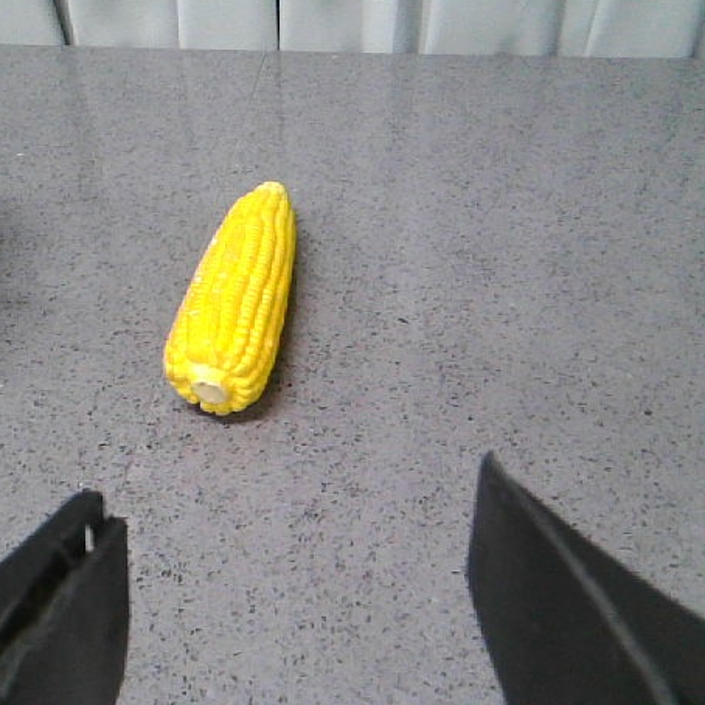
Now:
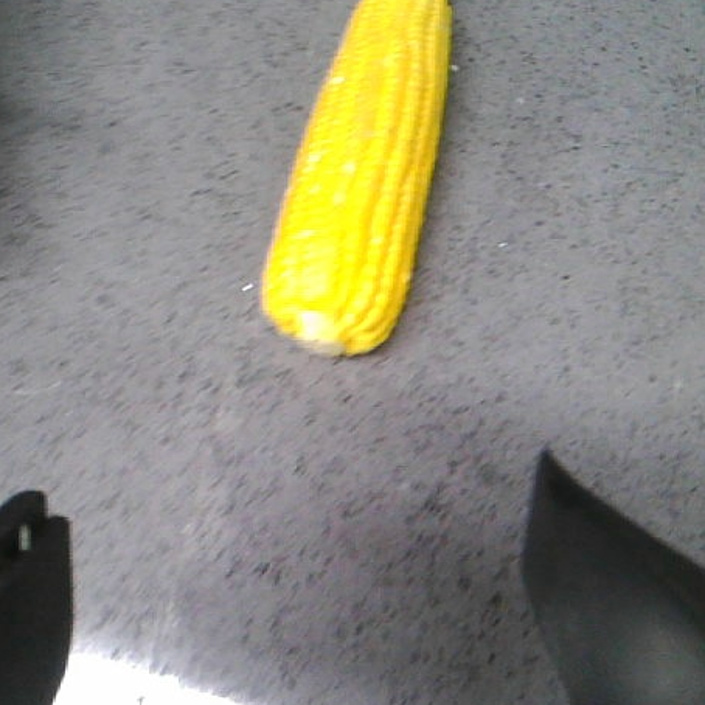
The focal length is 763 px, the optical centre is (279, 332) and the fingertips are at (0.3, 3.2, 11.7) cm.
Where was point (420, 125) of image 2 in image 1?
[273, 259]
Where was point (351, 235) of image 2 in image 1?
[226, 310]
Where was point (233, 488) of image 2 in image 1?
[143, 517]
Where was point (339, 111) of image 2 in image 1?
[215, 252]
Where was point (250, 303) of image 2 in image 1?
[158, 395]
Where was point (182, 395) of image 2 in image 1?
[101, 458]
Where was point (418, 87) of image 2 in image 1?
[271, 240]
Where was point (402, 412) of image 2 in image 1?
[281, 454]
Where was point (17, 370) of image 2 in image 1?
out of view
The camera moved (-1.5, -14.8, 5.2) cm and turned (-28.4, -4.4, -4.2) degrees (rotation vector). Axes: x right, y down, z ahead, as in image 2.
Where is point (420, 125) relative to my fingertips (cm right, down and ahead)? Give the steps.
In image 1: (273, 259)
Lens distortion: small
Corrected for the turn = (273, 259) rotated by (28.4, 4.4, 4.2) degrees = (360, -179)
Parallax in y = -179 - 125 = -304 px
Pixels from centre = -179 - 332 = -511 px
Depth = (focal length × move down - pixels from centre × move ahead) / parallax = (763 × (-14.8) - (-511) × 5.2) / (-304) = (-11292.4 - (-2657.2)) / (-304) = -8635.2 / (-304) = 28.4 cm
Right of the camera = (x - centre x) × depth / focal length = (420 - 279) × 28.4 / 763 = 5.2 cm
Down from the camera = (y - centre y) × depth / focal length = (125 - 332) × 28.4 / 763 = -7.7 cm
From the fingertips = (right, down, depth) - fingertips = (5.2, -7.7, 28.4) - (0.3, 3.2, 11.7) = (4.9, -10.9, 16.7) cm
Between the fingers? no
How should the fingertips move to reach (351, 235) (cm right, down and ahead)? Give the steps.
In image 1: (226, 310)
Lens distortion: small
Corrected for the turn = (226, 310) rotated by (28.4, 4.4, 4.2) degrees = (300, -111)
Parallax in y = -111 - 235 = -346 px
Pixels from centre = -111 - 332 = -443 px
Depth = (focal length × move down - pixels from centre × move ahead) / parallax = (763 × (-14.8) - (-443) × 5.2) / (-346) = (-11292.4 - (-2303.6)) / (-346) = -8988.8 / (-346) = 26.0 cm
Right of the camera = (x - centre x) × depth / focal length = (351 - 279) × 26.0 / 763 = 2.5 cm
Down from the camera = (y - centre y) × depth / focal length = (235 - 332) × 26.0 / 763 = -3.3 cm
From the fingertips = (right, down, depth) - fingertips = (2.5, -3.3, 26.0) - (0.3, 3.2, 11.7) = (2.2, -6.5, 14.3) cm
Between the fingers? no
